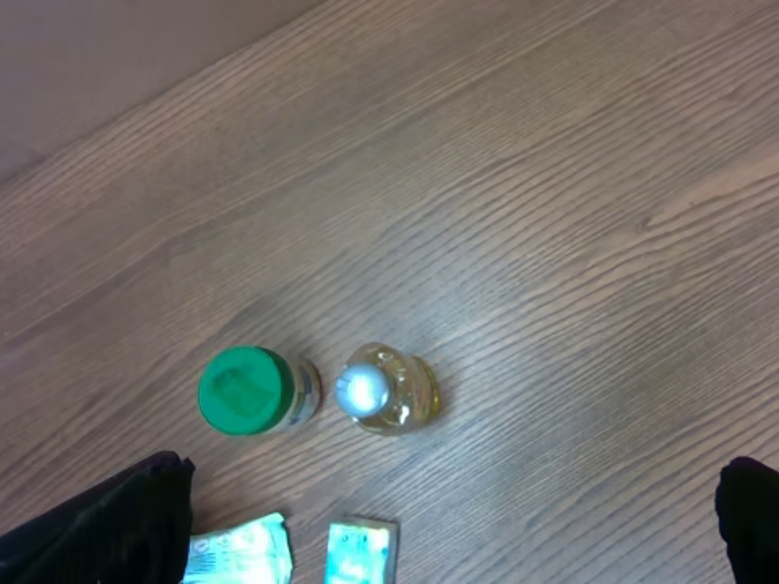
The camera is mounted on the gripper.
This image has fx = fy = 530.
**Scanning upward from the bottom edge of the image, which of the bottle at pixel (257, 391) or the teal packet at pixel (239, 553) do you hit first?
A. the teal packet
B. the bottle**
A

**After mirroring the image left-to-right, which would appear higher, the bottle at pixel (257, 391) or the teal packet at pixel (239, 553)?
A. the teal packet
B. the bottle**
B

